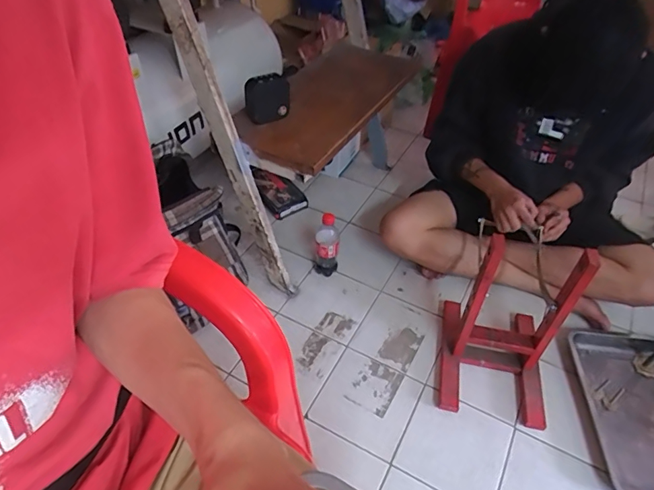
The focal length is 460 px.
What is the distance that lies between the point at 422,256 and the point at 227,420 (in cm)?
110.2

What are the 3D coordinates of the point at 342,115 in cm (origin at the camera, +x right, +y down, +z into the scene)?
(4.0, -34.2, 121.9)

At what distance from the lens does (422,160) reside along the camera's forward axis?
6.217ft

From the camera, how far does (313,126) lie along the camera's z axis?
1165 mm

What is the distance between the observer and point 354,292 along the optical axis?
4.352 feet

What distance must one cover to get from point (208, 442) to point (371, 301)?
43.88 inches

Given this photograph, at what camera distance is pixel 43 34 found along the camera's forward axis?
0.22 metres

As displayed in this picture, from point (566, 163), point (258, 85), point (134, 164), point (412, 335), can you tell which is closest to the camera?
point (134, 164)

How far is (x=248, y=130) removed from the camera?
42.42 inches

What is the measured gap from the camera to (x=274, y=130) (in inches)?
45.52

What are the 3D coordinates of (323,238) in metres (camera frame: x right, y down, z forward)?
(-0.008, -0.018, 1.288)

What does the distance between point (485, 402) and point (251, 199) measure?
0.74 m

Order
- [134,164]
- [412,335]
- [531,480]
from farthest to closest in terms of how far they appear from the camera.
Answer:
1. [412,335]
2. [531,480]
3. [134,164]

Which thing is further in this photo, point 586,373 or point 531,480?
point 586,373

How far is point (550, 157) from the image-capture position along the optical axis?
1404mm

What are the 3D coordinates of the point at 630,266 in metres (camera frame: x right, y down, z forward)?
(0.797, 0.057, 1.210)

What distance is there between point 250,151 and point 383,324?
1.876ft

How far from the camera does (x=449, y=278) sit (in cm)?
136.1

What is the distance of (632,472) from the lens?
102.6 cm

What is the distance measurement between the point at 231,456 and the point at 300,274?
1.18m

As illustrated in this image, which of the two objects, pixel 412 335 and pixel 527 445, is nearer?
pixel 527 445

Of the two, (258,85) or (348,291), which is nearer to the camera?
(258,85)

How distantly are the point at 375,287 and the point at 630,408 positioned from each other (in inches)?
27.31
